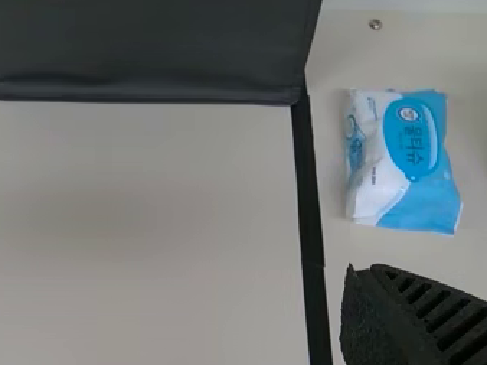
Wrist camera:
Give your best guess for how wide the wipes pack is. 8.2 cm
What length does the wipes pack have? 11.8 cm
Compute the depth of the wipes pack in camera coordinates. 44.8 cm
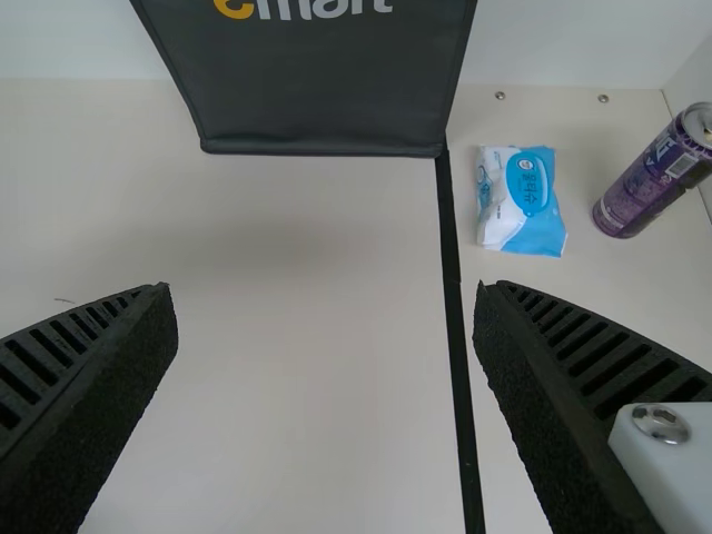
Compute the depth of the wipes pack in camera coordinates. 44.8 cm
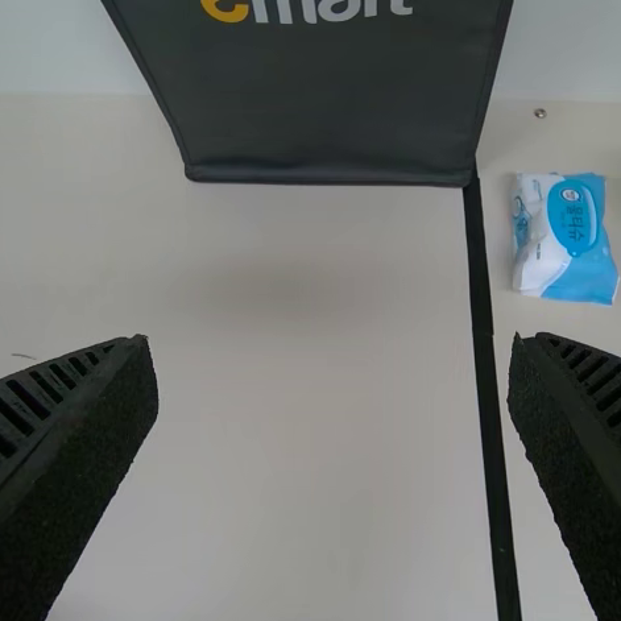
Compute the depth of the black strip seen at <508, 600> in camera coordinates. 38.2 cm
